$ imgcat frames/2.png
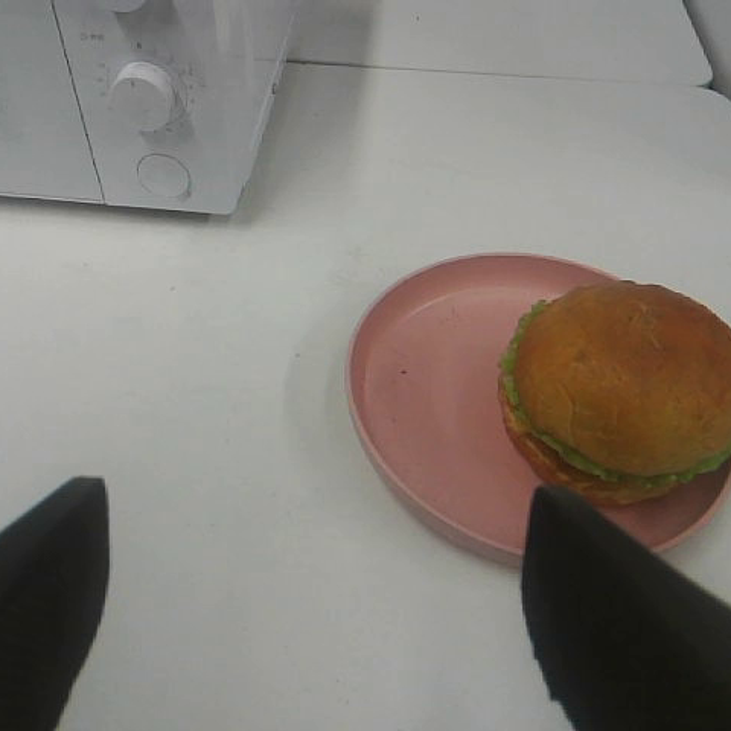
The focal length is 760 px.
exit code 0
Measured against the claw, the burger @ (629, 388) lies right.
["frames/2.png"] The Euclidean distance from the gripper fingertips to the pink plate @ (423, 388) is 32.3 centimeters.
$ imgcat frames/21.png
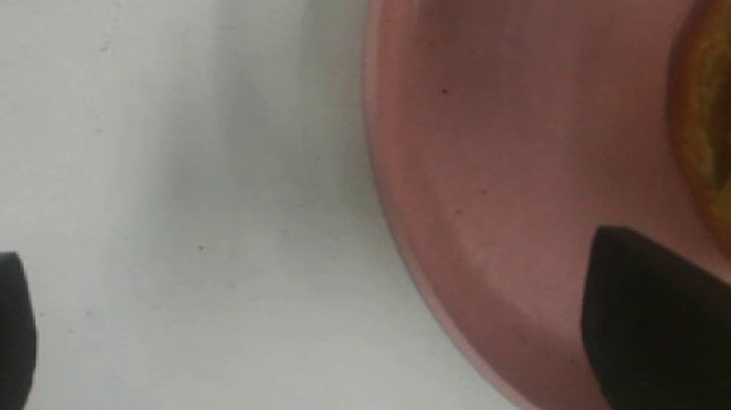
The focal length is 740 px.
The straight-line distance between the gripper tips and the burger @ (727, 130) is 14.7 centimeters.
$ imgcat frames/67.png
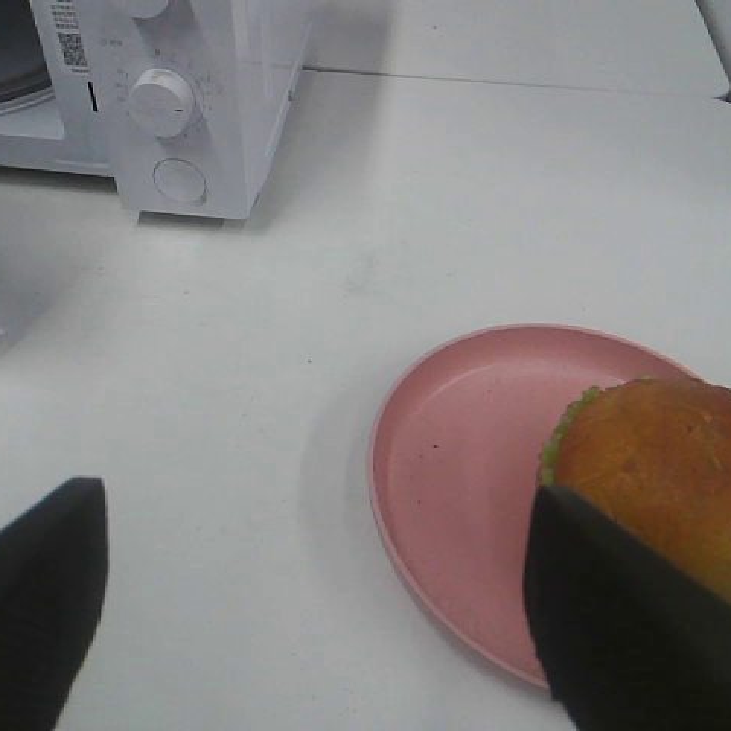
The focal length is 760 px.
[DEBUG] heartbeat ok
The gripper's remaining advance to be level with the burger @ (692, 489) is 13.8 centimeters.
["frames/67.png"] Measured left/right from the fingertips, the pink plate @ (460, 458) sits 7.6 centimeters right.
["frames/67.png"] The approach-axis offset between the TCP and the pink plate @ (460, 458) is 24.6 centimeters.
